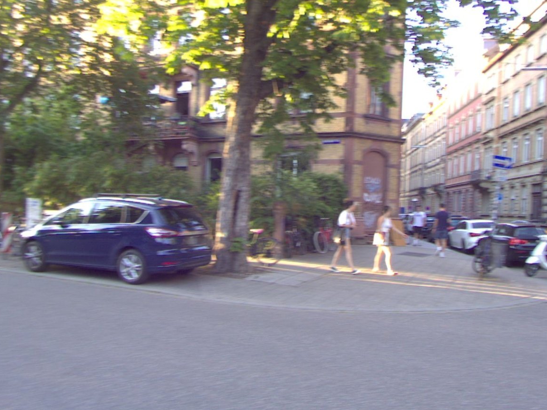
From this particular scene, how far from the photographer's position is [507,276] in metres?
11.5

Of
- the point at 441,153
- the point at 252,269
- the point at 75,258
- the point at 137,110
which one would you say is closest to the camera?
the point at 75,258

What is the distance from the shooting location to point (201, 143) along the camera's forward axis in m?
23.2

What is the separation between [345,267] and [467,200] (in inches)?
1647

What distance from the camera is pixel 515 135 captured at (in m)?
37.4

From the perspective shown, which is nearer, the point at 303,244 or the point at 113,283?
the point at 113,283

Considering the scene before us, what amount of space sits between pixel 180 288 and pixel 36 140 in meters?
13.9

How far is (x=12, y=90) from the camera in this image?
14581mm

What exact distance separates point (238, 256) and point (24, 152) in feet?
50.2

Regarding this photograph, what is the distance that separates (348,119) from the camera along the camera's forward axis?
19825 mm

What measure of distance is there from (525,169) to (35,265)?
35.0 metres

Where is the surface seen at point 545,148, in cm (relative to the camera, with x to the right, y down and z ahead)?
(1859, -373, 3185)

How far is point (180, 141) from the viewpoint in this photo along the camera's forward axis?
74.5ft

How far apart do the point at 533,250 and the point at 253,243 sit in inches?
308

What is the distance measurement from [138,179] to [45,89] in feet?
12.7

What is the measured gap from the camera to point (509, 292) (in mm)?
9356

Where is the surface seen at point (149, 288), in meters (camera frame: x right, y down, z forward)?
(-2.27, 1.47, 8.50)

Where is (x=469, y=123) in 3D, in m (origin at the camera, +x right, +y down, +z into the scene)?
(20.73, -8.24, 49.31)

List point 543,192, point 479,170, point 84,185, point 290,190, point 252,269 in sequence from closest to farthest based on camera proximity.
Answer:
point 252,269 < point 290,190 < point 84,185 < point 543,192 < point 479,170

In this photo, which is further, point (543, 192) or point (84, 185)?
point (543, 192)

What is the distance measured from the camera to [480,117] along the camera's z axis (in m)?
45.6

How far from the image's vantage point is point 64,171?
1676 cm

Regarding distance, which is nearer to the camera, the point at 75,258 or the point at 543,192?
the point at 75,258
